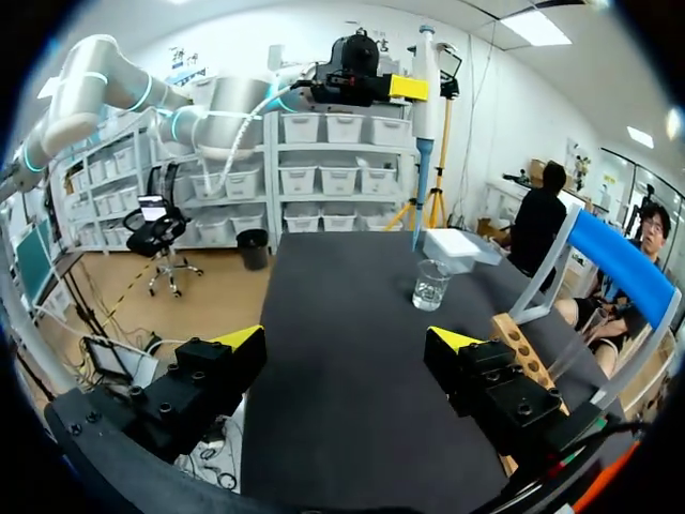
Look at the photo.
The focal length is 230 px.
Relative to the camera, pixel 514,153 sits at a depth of 2.21 meters.
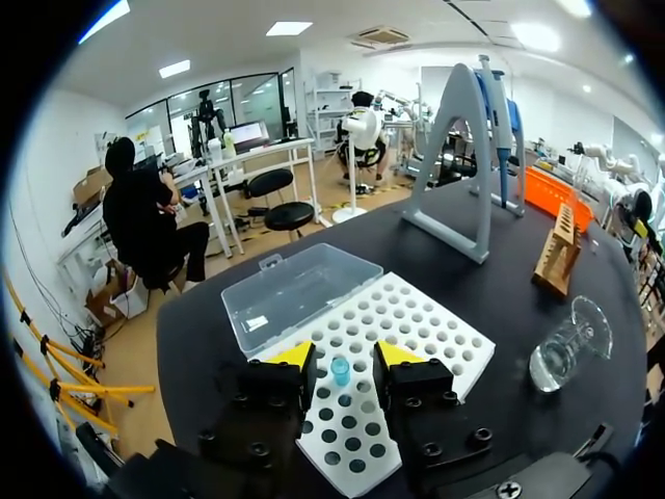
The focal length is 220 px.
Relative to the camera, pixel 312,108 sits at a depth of 3.73 meters.
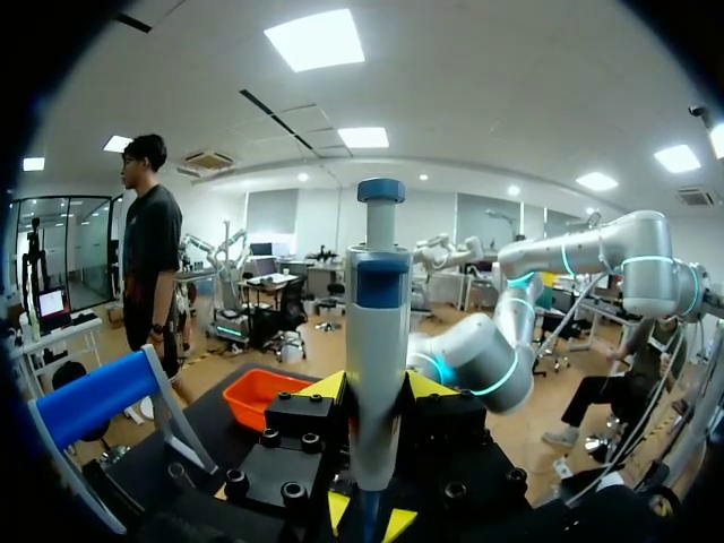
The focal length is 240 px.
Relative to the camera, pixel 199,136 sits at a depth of 2.07 meters.
